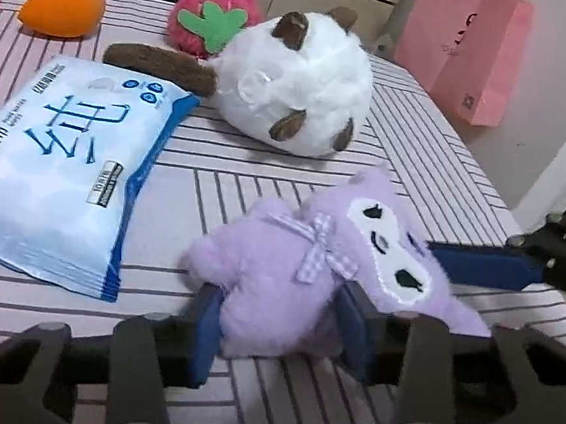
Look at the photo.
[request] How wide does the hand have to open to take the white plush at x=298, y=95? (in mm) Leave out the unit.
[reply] 80
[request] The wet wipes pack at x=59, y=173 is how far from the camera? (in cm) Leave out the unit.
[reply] 16.6
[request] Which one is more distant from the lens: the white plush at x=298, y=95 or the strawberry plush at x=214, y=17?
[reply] strawberry plush
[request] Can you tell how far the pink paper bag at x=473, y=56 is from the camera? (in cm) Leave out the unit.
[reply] 87.3
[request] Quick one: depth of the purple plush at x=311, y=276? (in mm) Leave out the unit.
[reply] 152
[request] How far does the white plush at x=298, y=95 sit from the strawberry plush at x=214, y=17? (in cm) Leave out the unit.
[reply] 10.4
